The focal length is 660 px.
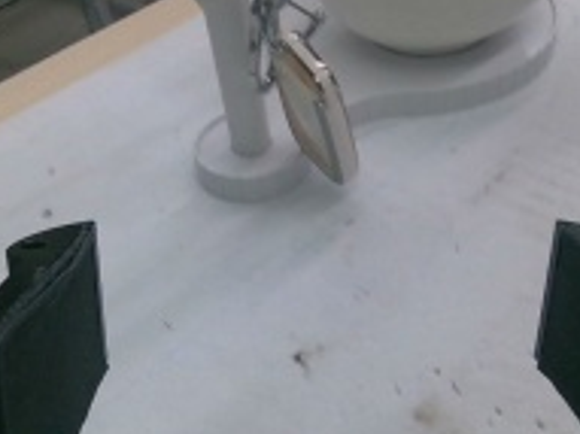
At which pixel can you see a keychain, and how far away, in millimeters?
(311,107), 271 millimeters

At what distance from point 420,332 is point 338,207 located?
0.08 m

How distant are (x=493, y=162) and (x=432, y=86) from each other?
53 mm

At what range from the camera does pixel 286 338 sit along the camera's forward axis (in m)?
0.26

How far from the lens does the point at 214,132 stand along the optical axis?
336mm

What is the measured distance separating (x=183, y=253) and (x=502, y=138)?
0.17 m

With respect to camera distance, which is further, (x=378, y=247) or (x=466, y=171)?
(x=466, y=171)

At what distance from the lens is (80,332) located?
0.306 ft

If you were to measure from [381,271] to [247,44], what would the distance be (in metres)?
0.11

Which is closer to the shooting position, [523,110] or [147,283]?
[147,283]

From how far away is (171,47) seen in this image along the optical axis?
42.7 cm

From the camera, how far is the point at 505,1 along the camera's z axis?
0.32 m

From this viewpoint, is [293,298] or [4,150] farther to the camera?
[4,150]

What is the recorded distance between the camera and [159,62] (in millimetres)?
417

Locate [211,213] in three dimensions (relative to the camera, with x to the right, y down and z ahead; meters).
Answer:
(-0.038, -0.001, 0.315)

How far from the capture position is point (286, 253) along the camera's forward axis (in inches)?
11.51

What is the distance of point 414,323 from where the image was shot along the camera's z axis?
0.26 metres

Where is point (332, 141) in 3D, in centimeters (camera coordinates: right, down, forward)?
(1.7, -3.1, 28.0)
